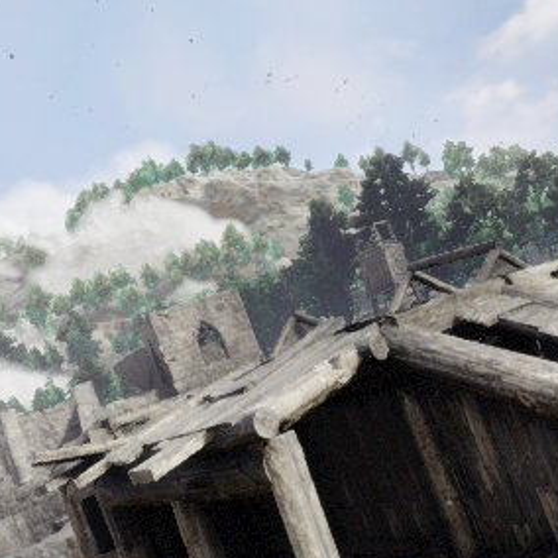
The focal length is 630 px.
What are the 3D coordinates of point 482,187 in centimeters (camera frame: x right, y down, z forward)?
(2341, -998, 7196)

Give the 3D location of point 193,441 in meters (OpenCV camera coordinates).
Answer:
(-0.86, 1.69, 6.43)

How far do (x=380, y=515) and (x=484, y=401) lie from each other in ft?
8.49

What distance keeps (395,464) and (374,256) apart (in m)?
52.3

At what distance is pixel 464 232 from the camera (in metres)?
71.6

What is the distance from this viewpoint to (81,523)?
36.8ft

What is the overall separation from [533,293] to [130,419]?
21.3 feet

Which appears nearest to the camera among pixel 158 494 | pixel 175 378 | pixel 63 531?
pixel 158 494

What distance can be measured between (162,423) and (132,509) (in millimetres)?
2100

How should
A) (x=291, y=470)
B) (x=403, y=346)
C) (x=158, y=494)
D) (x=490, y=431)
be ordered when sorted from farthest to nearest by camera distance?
(x=158, y=494)
(x=403, y=346)
(x=490, y=431)
(x=291, y=470)

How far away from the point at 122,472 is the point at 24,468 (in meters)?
36.2

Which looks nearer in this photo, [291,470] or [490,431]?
[291,470]

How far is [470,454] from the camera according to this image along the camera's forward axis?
23.0ft

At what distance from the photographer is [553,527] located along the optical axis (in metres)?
6.29

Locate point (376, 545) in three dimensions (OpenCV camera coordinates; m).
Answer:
(1.38, 3.79, 8.33)

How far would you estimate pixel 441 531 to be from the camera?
7493 mm

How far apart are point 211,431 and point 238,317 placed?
118ft

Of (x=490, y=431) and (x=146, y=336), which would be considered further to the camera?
(x=146, y=336)

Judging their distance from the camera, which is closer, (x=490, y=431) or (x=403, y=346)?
(x=490, y=431)

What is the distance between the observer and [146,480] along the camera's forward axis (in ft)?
20.3

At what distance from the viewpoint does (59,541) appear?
1448 centimetres

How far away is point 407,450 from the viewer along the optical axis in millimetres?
7737

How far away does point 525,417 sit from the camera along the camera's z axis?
253 inches
